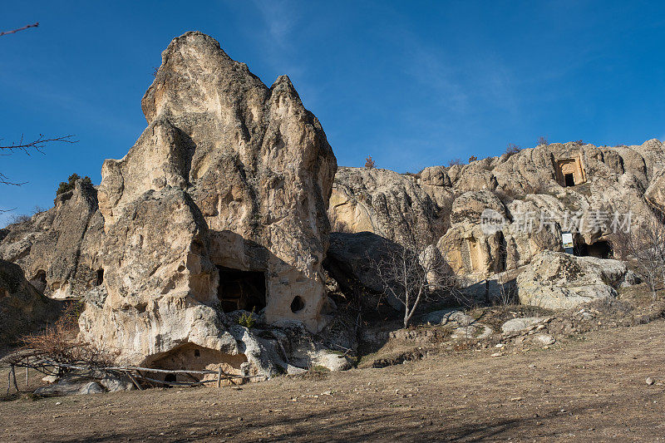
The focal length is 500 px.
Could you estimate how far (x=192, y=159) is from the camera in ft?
43.9

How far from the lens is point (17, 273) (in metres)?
14.2

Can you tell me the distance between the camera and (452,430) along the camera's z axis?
495 centimetres

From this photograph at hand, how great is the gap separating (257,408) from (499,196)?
25756 millimetres

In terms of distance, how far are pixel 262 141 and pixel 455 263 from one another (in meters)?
11.7

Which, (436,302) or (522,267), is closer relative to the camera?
(436,302)

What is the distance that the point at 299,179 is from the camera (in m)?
13.3

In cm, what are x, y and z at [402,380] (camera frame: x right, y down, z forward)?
(125, 283, 884)

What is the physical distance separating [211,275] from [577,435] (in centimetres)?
774

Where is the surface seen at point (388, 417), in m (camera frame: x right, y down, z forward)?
(0.66, 2.30, 5.83)

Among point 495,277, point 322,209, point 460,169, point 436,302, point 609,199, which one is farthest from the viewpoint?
point 460,169

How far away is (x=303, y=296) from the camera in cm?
1232

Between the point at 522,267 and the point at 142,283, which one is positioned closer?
the point at 142,283

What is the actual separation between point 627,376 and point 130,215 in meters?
9.58

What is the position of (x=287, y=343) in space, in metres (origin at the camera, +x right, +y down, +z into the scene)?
(-1.01, 2.73, 11.09)

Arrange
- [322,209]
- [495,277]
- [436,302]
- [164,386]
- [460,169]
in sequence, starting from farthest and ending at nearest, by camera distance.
[460,169] → [495,277] → [436,302] → [322,209] → [164,386]

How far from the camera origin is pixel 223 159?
42.0 feet

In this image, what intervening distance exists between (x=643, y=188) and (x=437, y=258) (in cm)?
1964

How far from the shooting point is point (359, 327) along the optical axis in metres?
14.4

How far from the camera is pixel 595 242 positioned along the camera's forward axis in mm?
25266

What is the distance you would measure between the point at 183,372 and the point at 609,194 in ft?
83.9

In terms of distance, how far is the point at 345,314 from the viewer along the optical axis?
14344 millimetres

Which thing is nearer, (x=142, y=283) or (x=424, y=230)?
(x=142, y=283)
